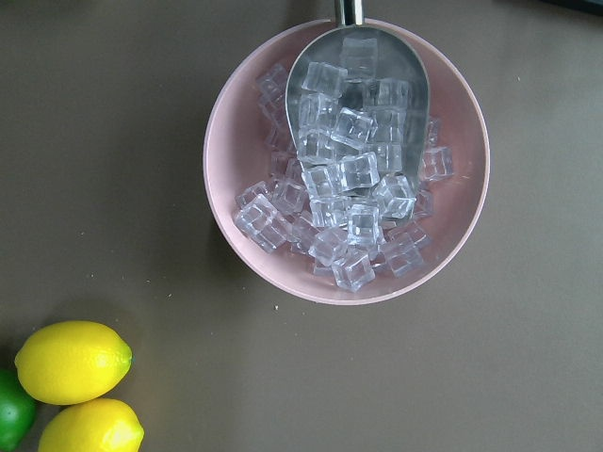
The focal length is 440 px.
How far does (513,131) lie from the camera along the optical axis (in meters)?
0.40

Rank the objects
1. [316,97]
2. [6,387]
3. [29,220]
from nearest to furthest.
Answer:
[316,97]
[6,387]
[29,220]

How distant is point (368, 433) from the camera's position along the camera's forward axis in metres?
0.40

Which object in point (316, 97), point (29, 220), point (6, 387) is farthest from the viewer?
point (29, 220)

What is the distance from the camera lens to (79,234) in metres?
0.40

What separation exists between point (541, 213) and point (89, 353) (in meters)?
0.41

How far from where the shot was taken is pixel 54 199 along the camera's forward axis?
0.40m

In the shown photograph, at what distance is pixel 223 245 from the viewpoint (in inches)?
15.70

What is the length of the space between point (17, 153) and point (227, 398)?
0.29 m

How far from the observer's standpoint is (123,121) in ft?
1.30

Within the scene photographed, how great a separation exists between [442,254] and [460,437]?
20.3 cm

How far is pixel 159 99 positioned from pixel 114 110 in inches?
1.67

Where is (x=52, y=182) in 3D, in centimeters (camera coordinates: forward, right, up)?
(39.6, -22.8, 3.9)

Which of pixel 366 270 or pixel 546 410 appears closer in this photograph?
pixel 366 270

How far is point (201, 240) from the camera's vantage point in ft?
1.31

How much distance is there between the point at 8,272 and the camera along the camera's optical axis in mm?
398

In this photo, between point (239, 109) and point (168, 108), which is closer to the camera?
point (239, 109)

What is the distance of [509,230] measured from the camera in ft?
1.31

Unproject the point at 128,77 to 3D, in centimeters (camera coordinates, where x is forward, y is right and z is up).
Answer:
(39.5, -15.8, 13.3)

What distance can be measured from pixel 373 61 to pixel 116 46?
9.52 inches

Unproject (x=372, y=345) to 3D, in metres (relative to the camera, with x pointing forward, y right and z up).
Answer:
(0.401, 0.064, -0.111)

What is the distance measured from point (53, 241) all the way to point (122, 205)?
7.2cm

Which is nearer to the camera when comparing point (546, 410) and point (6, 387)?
point (6, 387)
